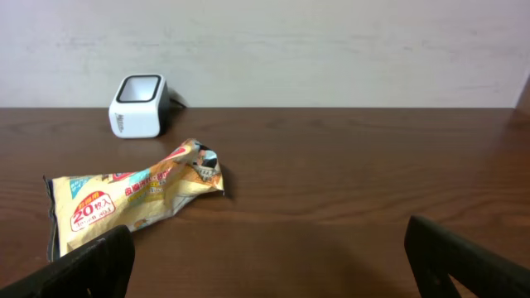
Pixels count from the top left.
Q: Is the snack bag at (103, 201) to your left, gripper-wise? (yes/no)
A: Yes.
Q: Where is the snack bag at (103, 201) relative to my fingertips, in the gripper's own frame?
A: Left by 15.2 cm, down by 8.1 cm, forward by 13.8 cm.
